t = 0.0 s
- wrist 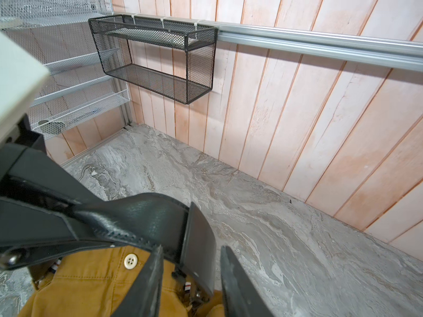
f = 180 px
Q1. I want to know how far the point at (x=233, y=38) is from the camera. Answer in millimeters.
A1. 389

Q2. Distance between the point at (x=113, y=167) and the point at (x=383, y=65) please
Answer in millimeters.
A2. 700

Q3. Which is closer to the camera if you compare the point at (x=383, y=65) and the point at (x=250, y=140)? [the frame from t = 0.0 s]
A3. point at (x=383, y=65)

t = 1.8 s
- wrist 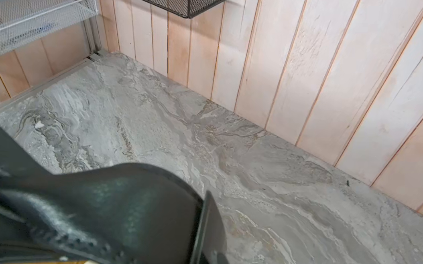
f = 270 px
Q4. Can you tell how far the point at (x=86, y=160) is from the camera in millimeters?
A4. 506

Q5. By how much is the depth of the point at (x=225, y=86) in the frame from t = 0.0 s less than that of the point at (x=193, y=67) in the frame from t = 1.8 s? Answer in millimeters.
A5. 135

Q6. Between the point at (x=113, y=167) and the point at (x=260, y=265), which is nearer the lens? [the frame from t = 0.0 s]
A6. point at (x=260, y=265)

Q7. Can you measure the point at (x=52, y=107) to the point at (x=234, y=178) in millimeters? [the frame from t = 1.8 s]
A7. 445

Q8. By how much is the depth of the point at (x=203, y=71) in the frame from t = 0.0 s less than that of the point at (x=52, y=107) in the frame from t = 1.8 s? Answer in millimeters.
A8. 132

